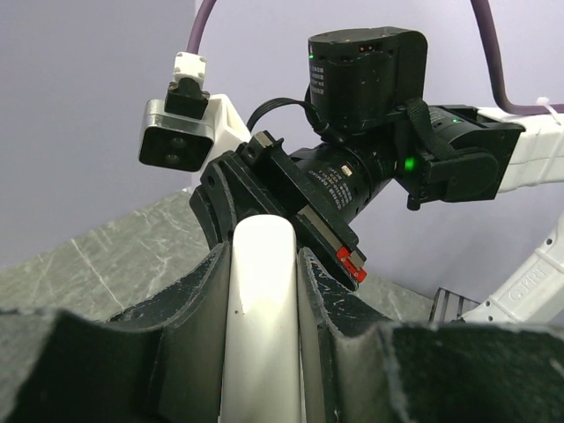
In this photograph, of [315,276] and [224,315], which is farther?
[315,276]

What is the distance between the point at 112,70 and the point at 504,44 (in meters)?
0.69

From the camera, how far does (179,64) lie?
0.650ft

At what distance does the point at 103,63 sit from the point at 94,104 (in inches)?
3.10

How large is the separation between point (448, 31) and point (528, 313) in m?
0.45

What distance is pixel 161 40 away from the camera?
734 millimetres

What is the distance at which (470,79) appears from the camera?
57.7 centimetres

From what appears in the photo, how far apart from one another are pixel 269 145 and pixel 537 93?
1.869 ft

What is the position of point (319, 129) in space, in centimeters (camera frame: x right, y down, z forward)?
(2.6, -5.6, 23.1)

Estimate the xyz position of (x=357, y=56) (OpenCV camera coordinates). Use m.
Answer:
(0.044, -0.090, 0.196)

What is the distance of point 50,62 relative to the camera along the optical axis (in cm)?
56.4

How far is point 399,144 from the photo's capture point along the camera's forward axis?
246 millimetres

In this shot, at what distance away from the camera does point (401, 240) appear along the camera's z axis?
0.75 m

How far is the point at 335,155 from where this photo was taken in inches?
8.74

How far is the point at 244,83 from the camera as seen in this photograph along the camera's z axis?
79.1cm

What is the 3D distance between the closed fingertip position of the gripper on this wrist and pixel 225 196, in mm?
45

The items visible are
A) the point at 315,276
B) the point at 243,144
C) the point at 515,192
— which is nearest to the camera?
the point at 315,276

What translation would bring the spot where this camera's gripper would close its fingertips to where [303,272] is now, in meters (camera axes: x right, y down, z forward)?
(0.014, 0.002, -0.031)

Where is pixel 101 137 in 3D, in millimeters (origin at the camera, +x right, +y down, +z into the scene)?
(-365, -156, 698)

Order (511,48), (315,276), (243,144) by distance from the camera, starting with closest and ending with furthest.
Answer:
1. (315,276)
2. (243,144)
3. (511,48)

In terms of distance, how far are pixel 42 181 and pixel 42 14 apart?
27.7 centimetres

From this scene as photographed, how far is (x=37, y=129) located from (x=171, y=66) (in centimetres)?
32.3

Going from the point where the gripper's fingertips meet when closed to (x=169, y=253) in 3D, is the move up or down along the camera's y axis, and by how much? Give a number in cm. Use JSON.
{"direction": "down", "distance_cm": 6.6}

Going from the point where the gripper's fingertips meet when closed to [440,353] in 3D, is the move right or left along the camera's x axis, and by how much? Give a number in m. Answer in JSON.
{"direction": "right", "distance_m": 0.021}

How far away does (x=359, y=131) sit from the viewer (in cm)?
22.5

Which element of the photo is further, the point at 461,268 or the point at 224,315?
the point at 461,268

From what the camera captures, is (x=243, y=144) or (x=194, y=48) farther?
(x=194, y=48)
